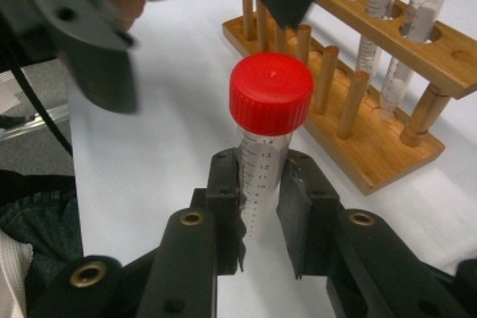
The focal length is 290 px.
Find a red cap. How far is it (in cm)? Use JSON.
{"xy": [272, 82], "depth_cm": 5.9}
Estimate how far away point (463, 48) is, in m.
0.157
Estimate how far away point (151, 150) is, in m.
0.247
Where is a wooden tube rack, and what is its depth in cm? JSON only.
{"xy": [387, 147], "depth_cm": 20.8}
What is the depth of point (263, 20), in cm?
25.3
